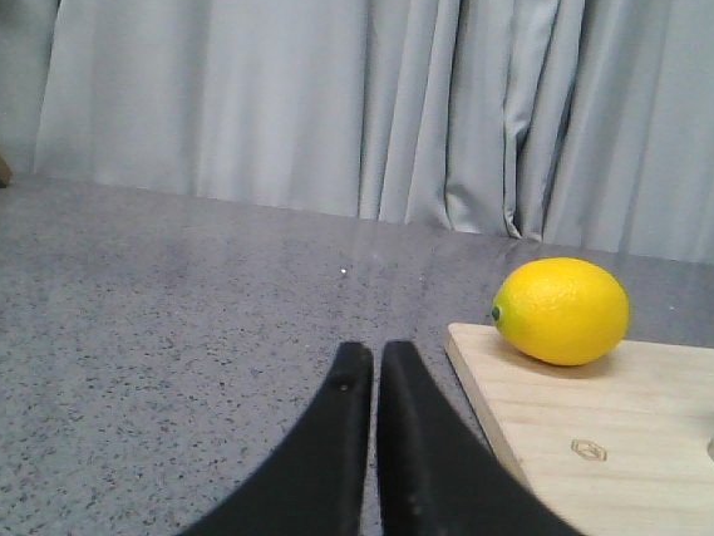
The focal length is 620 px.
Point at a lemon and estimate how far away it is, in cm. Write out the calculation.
Position in the image: (560, 309)
Edge pixels: (492, 311), (628, 311)
Apparent size = 628 - 492 = 136 px
True size: about 8.3 cm
Distance = focal length * true size / apparent size = 620 * 8.3 / 136 = 37.8 cm
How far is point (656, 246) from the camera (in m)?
0.819
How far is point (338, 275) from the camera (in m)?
0.552
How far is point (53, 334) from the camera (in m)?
0.376
